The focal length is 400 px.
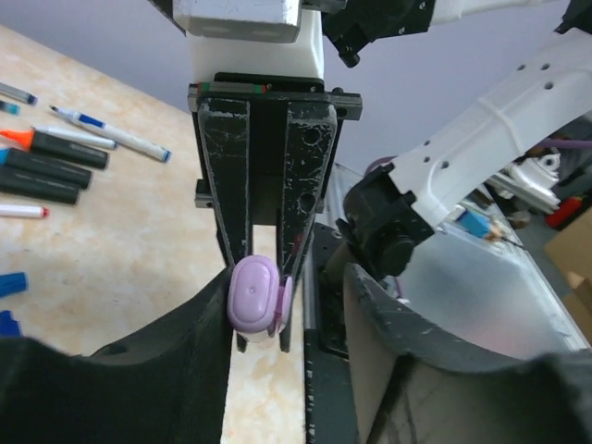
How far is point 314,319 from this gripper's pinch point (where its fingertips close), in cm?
29.4

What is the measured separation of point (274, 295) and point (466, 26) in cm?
63.2

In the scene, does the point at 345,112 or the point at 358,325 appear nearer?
the point at 358,325

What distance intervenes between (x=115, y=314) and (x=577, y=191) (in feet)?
10.570

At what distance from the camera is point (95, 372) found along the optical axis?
4.2 centimetres

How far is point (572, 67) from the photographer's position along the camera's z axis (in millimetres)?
324

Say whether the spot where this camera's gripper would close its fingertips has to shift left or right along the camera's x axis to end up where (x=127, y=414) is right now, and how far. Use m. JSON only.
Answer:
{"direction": "left", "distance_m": 0.020}

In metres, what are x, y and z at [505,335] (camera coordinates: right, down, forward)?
(0.320, 0.173, 0.609)

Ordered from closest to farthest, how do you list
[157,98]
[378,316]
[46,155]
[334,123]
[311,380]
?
[378,316] → [334,123] → [311,380] → [46,155] → [157,98]

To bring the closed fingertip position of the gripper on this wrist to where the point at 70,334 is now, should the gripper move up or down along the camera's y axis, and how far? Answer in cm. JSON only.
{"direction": "down", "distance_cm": 6.4}

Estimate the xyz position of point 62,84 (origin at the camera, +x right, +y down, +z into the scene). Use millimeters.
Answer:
(-297, -175, 501)

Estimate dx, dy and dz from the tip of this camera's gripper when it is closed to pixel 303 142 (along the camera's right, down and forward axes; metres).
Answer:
(0.005, -0.054, 0.026)

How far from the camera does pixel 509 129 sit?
34.7 cm

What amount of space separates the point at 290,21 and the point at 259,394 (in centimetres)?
29.7

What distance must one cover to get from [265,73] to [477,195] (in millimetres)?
957

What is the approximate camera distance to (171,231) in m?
0.417

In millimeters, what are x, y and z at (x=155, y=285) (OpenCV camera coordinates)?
(-127, 57, 360)

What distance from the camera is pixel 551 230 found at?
3.026 meters

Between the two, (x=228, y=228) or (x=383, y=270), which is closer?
(x=228, y=228)

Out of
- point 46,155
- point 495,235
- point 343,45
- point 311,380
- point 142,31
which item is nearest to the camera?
point 343,45

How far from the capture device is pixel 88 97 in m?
0.511

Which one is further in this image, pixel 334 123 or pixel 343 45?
pixel 343 45

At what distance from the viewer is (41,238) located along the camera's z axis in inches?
13.18

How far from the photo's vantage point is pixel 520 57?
0.626 m

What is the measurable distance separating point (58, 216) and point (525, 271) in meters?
0.863

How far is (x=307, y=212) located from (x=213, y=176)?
0.047 meters

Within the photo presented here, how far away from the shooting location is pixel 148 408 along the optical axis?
5.4cm
